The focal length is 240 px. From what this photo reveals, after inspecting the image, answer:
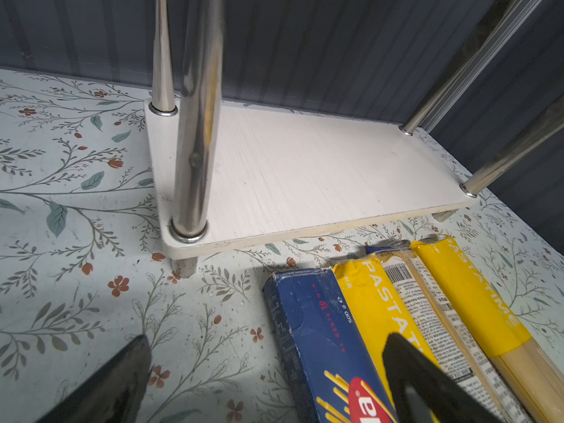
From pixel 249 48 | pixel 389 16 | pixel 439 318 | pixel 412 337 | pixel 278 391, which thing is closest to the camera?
pixel 278 391

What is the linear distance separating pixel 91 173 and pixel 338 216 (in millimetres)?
280

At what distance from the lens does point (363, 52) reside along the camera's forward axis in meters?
0.56

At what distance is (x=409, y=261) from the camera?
1.059 feet

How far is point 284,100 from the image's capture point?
1.861 ft

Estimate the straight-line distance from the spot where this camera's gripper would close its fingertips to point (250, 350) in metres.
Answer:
0.13

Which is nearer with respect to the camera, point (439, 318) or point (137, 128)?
point (439, 318)

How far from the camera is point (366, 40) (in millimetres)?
534

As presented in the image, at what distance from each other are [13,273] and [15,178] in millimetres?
103

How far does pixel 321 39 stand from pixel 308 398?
562 mm

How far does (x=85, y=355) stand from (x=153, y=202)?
0.15 meters

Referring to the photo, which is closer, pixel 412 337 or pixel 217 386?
pixel 217 386

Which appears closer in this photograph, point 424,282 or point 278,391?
point 278,391

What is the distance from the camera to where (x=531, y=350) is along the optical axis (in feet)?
0.99

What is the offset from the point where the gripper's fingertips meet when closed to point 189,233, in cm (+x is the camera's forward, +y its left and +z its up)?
(8.2, 6.3, 3.5)

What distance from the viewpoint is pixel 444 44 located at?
2.063 feet

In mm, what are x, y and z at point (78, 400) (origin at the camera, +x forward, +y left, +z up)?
(60, 54, -47)

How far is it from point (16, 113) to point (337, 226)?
0.40 m

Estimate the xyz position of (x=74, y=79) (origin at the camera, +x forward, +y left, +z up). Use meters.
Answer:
(0.341, 0.316, 0.188)

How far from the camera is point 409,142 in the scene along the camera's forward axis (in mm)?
475

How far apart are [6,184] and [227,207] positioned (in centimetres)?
22.0

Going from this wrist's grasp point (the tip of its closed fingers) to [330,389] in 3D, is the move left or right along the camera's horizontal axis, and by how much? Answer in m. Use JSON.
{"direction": "right", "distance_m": 0.042}

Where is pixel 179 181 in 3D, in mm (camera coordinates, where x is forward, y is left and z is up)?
(146, 65, 17)

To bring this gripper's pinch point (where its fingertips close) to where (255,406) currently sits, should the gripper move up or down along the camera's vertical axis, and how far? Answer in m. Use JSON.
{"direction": "down", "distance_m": 0.093}

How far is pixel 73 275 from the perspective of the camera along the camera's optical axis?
0.19m

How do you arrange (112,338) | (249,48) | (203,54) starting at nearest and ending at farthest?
1. (203,54)
2. (112,338)
3. (249,48)

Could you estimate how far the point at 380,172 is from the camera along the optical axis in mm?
356
